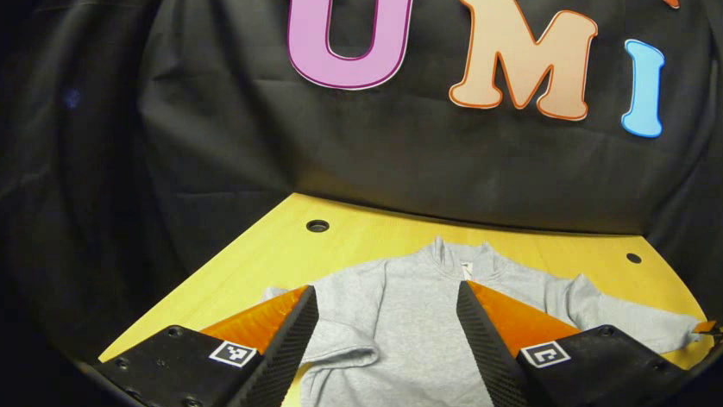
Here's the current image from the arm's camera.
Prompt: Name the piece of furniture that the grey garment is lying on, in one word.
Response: Table

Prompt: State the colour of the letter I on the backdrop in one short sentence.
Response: The letter I is light blue with a darker blue edge.

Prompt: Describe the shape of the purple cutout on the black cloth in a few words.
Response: Like a letter U

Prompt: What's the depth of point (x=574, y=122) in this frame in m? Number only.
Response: 0.432

